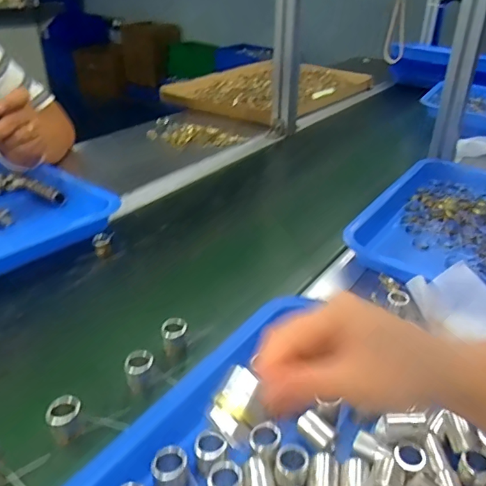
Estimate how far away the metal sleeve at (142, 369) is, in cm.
42.5
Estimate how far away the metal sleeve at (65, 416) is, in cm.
37.6
